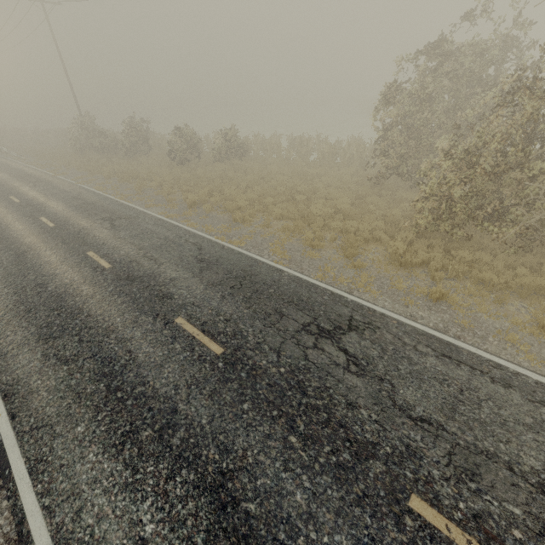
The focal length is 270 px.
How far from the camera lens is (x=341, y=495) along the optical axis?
12.9 feet

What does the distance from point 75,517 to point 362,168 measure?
20.6 m

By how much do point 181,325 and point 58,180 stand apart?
2011 centimetres

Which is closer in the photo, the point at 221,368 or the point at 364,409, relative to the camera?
the point at 364,409

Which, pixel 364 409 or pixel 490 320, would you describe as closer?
pixel 364 409

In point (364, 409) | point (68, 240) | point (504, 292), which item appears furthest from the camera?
point (68, 240)

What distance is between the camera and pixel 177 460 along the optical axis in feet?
14.5

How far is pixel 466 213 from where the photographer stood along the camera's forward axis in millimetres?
8094

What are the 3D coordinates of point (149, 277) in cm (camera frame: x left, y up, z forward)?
(395, -15, 875)

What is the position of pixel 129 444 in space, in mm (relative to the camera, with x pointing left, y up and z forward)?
(2450, -2947, 4680)

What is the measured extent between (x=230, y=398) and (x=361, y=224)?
28.2ft

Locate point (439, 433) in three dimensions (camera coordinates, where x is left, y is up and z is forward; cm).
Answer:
(-280, -268, 455)

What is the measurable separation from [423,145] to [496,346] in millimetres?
9536

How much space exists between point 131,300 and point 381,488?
7225 millimetres

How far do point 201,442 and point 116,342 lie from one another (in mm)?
3405

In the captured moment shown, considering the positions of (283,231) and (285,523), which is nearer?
(285,523)

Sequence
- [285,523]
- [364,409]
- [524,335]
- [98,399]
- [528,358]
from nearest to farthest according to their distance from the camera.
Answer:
1. [285,523]
2. [364,409]
3. [98,399]
4. [528,358]
5. [524,335]

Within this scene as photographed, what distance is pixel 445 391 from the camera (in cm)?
518

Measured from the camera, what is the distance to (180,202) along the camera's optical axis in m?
15.2

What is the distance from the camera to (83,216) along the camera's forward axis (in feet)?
43.9

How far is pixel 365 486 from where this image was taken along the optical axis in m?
3.99

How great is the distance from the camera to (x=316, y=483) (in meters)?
4.06

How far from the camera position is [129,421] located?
499 cm
